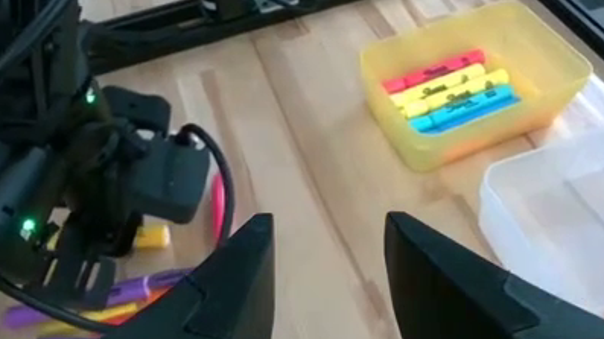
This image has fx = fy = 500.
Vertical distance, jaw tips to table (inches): 11.7
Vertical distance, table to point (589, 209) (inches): 0.0
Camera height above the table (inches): 15.6
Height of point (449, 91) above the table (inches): 0.7
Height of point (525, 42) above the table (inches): 1.5
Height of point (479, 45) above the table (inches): 0.6
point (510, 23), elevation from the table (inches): 1.6
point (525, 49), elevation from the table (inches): 1.3
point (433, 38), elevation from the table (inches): 1.6
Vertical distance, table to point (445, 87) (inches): 0.7
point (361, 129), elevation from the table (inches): 0.0
